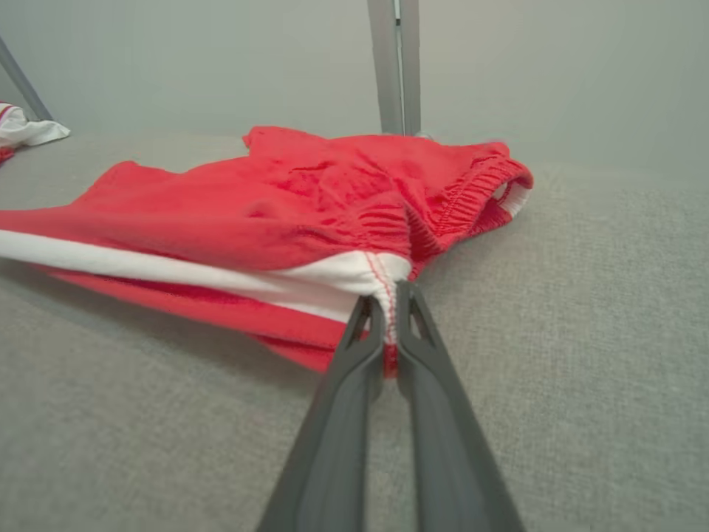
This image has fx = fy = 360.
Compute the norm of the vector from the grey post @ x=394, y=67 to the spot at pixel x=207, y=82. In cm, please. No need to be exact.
Estimated: 39 centimetres.
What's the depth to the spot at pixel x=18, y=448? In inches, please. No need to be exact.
6 inches from the camera.
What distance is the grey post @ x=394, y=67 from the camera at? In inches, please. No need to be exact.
Depth: 23 inches.
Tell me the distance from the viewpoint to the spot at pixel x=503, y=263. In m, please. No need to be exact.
0.20 metres, roughly.
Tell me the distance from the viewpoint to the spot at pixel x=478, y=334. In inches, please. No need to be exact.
7 inches, roughly.
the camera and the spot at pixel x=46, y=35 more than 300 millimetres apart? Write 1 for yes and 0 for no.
1
